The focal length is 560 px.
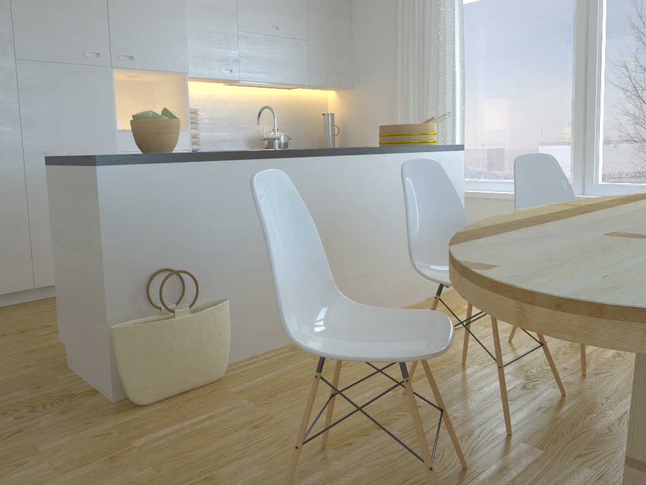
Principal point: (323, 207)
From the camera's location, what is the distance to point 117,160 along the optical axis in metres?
2.11

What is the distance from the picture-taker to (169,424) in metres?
1.97

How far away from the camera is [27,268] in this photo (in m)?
3.58

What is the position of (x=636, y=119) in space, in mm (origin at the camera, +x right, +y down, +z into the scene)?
(2196, -613, 3915)

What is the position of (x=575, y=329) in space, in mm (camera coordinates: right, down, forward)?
(372, 180, 822)

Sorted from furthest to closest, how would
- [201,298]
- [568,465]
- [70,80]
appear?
[70,80]
[201,298]
[568,465]

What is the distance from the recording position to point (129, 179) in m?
2.15

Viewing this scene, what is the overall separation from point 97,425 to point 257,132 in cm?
379

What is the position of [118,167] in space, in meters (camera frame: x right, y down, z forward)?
(-0.77, -0.15, 2.11)

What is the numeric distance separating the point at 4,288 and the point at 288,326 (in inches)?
114

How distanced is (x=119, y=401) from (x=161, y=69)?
267 cm

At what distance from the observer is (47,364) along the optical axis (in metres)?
2.57

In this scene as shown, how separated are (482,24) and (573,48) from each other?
0.83 metres

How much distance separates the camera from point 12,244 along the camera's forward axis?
138 inches

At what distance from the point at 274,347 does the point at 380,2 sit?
386cm

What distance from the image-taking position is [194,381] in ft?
7.33

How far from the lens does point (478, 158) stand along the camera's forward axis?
4863 millimetres

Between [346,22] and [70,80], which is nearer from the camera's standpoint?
[70,80]

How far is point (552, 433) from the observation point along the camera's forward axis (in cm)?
184

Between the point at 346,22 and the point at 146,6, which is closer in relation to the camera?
the point at 146,6

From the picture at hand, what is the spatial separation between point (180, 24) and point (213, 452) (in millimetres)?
3313

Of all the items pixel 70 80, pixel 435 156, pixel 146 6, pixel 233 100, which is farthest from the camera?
pixel 233 100

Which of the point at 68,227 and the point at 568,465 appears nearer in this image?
the point at 568,465
